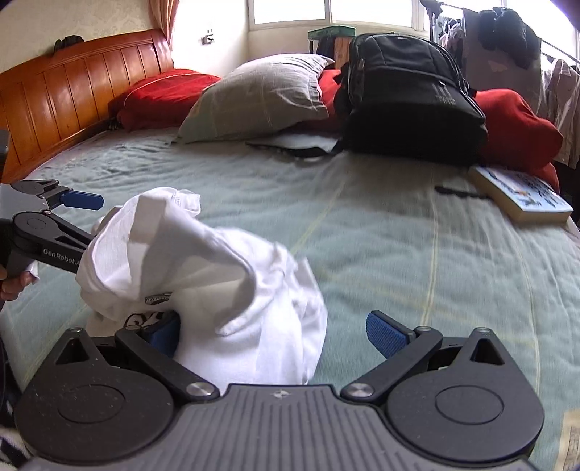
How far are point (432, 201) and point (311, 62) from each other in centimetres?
80.8

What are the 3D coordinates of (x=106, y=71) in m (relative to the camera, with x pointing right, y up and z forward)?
(-0.946, 0.961, 0.995)

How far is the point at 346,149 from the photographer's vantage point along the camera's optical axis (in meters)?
0.568

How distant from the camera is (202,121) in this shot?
679 millimetres

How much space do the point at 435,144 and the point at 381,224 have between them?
29.0 cm

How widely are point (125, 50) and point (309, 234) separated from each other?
5.349 ft

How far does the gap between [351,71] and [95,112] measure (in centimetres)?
129.3

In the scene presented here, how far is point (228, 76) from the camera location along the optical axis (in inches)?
30.19

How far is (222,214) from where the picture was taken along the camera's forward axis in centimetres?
37.5

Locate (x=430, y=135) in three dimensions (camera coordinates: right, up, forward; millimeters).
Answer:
(298, 226, 446)

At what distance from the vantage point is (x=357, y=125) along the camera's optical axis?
0.483 metres

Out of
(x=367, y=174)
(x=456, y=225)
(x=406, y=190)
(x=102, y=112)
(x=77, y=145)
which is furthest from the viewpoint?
(x=102, y=112)

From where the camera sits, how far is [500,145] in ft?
1.643

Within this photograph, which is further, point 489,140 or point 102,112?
point 102,112

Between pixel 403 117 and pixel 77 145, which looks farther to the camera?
pixel 77 145

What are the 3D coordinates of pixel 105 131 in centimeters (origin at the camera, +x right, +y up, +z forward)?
(-92.9, 61.8, 110.8)

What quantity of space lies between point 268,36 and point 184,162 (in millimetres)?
2336

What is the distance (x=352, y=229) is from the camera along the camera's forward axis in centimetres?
33.2

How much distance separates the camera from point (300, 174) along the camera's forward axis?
47.8cm

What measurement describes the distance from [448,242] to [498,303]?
110mm

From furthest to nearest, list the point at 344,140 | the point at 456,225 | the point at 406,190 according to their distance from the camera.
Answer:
the point at 344,140, the point at 406,190, the point at 456,225

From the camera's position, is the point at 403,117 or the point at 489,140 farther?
the point at 489,140

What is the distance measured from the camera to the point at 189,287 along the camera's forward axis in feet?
0.395
